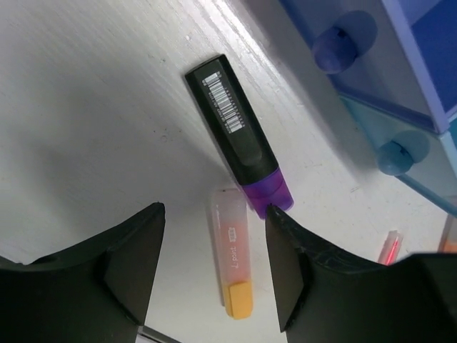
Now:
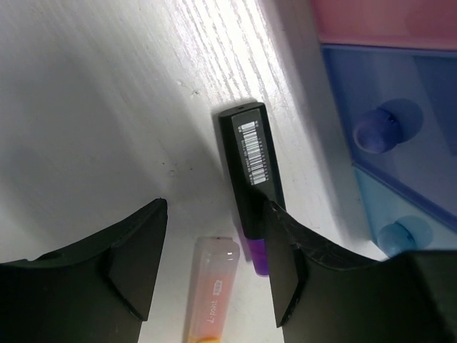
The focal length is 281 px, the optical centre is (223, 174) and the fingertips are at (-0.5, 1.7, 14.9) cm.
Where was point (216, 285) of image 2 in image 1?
[230, 232]
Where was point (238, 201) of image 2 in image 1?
[224, 151]
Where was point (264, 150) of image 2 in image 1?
[233, 98]
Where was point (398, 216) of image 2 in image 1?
[394, 134]
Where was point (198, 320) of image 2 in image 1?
[224, 267]
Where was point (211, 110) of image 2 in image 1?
[179, 72]
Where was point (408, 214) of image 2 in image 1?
[402, 131]
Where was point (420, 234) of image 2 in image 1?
[415, 146]
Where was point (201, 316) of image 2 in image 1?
[226, 264]
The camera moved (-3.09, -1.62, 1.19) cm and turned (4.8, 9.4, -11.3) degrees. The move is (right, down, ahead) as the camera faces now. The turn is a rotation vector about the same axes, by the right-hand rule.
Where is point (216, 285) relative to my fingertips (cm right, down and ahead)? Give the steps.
Match in image 1: (230, 232)
Lens distortion: small
Corrected for the turn = (230, 232) rotated by (-4.8, -9.4, 11.3) degrees = (169, 253)
Shift in x = 169 - 216 = -47 px
Pixels from centre = 169 - 223 = -54 px
Depth = (focal length * move right - pixels from centre * move ahead) / shift = (281 * (-3.09) - (-54) * 1.19) / (-47) = (-868.29 - (-64.26)) / (-47) = -804.03 / (-47) = 17.1 cm
Right of the camera = (x - centre x) * depth / focal length = (216 - 223) * 17.1 / 281 = -0.4 cm
Down from the camera = (y - centre y) * depth / focal length = (285 - 174) * 17.1 / 281 = 6.8 cm
From the fingertips = (right, down, depth) - fingertips = (-0.4, 6.8, 17.1) - (-0.5, 1.7, 14.9) = (0.1, 5.1, 2.2) cm
Would the fingertips close on that exact spot? no
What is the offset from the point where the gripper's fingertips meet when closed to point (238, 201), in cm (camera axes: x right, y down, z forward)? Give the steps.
Match in image 1: (224, 151)
Lens distortion: small
Corrected for the turn = (224, 151) rotated by (-4.8, -9.4, 11.3) degrees = (180, 170)
Shift in x = 180 - 238 = -58 px
Pixels from centre = 180 - 223 = -43 px
Depth = (focal length * move right - pixels from centre * move ahead) / shift = (281 * (-3.09) - (-43) * 1.19) / (-58) = (-868.29 - (-51.17)) / (-58) = -817.12 / (-58) = 14.1 cm
Right of the camera = (x - centre x) * depth / focal length = (238 - 223) * 14.1 / 281 = 0.8 cm
Down from the camera = (y - centre y) * depth / focal length = (201 - 174) * 14.1 / 281 = 1.4 cm
From the fingertips = (right, down, depth) - fingertips = (0.8, 1.4, 14.1) - (-0.5, 1.7, 14.9) = (1.3, -0.3, -0.8) cm
Would the fingertips close on that exact spot? yes
